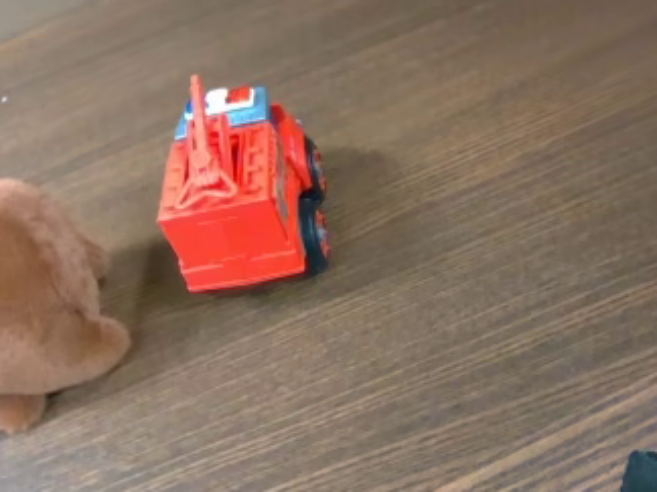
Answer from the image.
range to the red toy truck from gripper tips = 6 inches
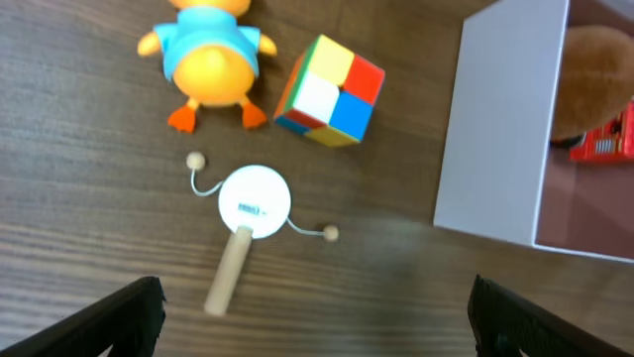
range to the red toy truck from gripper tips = 13 inches
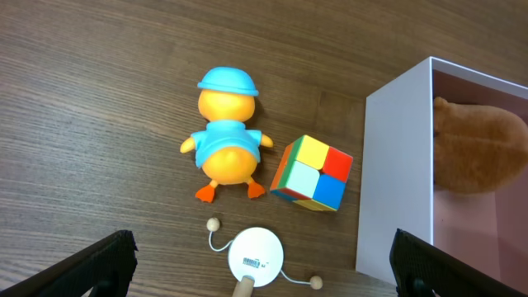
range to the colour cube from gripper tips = 5 inches
